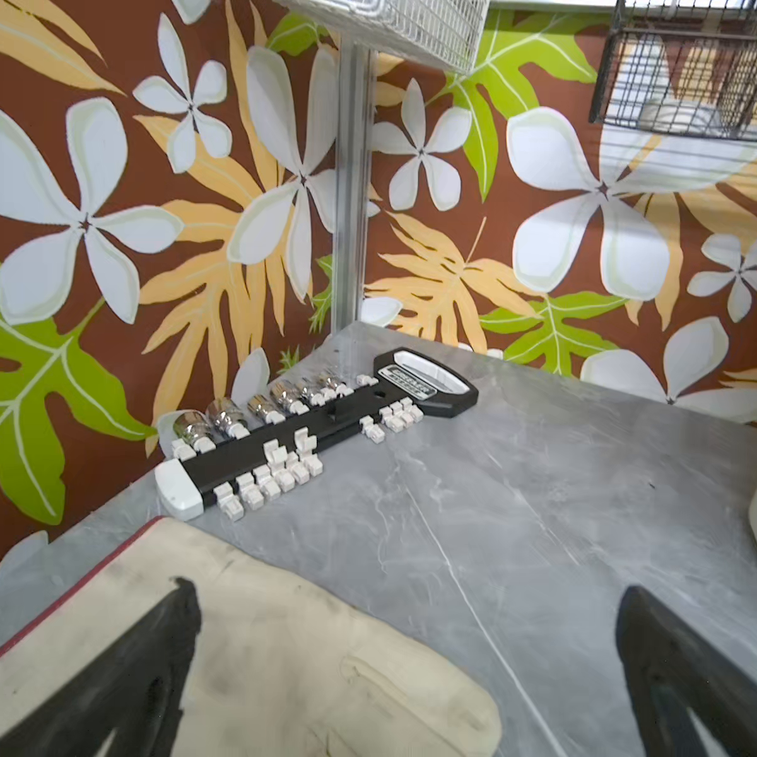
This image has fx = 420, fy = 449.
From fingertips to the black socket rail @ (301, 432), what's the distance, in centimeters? roughly 27.8 centimetres
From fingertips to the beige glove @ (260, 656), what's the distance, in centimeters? roughly 17.1 centimetres
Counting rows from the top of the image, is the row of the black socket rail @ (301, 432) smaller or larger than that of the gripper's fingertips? smaller
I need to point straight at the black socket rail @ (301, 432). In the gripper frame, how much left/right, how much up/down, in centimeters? left by 8.8 centimetres, down by 11.5 centimetres
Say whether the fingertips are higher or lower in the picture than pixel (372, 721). higher
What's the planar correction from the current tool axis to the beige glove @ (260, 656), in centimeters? left by 7.6 centimetres, down by 13.5 centimetres
